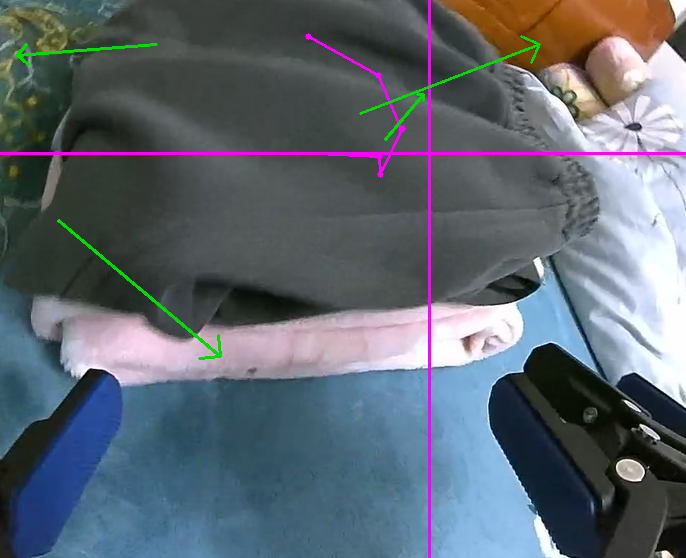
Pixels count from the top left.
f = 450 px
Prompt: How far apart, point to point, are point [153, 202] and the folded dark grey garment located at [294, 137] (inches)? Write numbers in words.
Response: Two inches

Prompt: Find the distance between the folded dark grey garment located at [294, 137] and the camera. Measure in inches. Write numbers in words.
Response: Five inches

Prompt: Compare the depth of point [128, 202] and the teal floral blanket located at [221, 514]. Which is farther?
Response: The teal floral blanket located at [221, 514]

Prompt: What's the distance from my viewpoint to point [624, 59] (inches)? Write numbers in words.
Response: Thirty-three inches

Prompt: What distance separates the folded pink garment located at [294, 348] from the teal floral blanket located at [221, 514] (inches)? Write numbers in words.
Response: Three inches

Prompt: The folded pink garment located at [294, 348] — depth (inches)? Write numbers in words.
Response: Seven inches

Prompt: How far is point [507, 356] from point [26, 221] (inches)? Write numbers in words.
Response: Fourteen inches

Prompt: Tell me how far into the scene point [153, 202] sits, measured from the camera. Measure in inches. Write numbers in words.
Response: Four inches

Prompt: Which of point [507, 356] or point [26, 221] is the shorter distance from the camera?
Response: Point [26, 221]

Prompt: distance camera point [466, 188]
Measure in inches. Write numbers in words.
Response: Six inches

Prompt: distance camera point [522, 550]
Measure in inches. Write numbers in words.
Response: Ten inches

